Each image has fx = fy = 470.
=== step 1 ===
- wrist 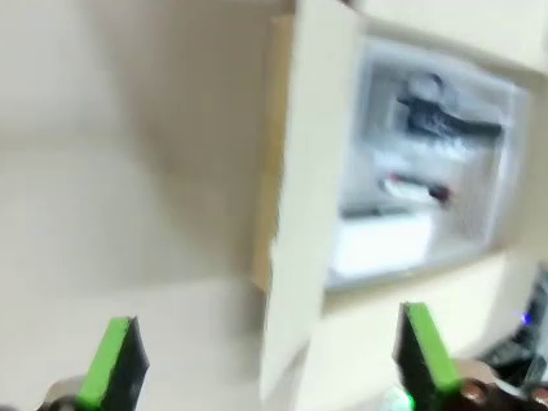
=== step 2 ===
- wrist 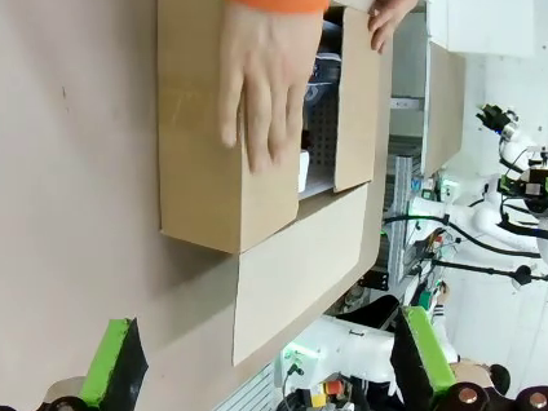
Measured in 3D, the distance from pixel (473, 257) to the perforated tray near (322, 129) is 263.3 centimeters.
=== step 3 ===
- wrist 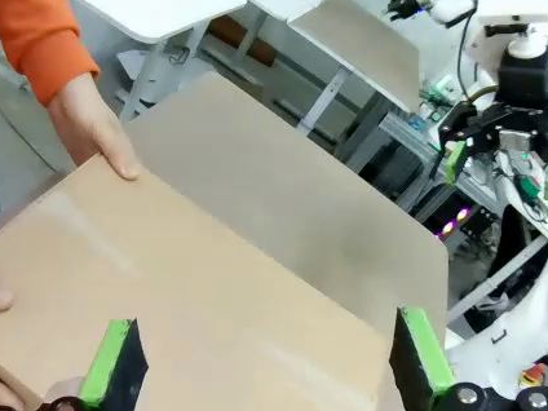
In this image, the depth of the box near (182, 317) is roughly 36.0 centimeters.
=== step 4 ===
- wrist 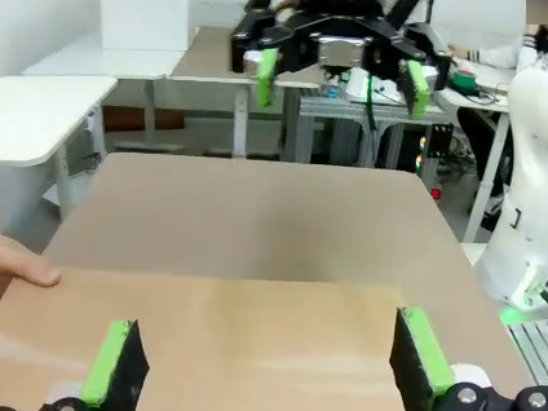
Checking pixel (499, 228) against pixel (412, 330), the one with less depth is pixel (412, 330).
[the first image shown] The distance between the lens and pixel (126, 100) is 33.4 centimeters.
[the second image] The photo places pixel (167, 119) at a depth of 42.4 centimeters.
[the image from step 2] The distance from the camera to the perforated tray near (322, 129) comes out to 57.3 centimeters.
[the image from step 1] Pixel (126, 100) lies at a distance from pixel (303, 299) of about 20.1 centimeters.
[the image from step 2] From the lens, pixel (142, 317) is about 45.6 centimeters away.
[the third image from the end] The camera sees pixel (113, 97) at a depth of 38.0 centimeters.
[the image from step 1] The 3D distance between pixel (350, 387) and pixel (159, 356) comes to 19.0 centimeters.
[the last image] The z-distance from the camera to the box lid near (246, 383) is 31.5 centimeters.
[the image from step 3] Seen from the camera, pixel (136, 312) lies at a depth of 33.9 centimeters.
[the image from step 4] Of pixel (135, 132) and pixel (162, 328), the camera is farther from pixel (135, 132).
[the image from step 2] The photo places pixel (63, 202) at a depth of 35.2 centimeters.
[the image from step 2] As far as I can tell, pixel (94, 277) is 39.4 centimeters from the camera.
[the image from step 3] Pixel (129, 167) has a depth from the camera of 42.3 centimeters.
